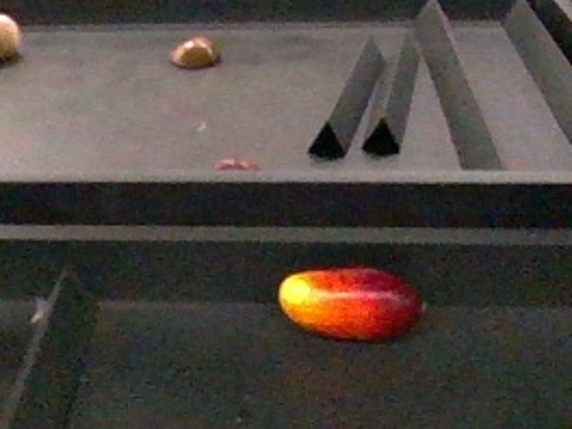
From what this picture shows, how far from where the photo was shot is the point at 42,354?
27.07 inches

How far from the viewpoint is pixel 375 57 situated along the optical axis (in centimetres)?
143.7

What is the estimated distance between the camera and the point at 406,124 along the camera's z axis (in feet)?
3.99

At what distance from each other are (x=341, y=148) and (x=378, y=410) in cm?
48.5

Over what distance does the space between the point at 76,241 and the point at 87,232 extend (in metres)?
0.02

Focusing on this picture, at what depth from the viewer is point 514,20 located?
158.4 centimetres

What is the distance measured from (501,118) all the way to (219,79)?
1.411 feet

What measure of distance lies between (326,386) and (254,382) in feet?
0.20

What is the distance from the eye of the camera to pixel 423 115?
1249mm

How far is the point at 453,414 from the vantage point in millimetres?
702

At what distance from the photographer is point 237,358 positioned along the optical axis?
760mm

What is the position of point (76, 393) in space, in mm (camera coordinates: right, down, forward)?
(-178, 152, 716)

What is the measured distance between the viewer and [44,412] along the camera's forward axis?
658 mm

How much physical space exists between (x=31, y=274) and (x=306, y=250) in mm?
268

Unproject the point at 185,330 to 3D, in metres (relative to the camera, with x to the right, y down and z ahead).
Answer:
(-0.095, 0.109, 0.798)

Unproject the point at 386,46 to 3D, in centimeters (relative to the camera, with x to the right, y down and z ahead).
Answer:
(17.0, -28.5, 152.4)

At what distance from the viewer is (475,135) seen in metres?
1.13
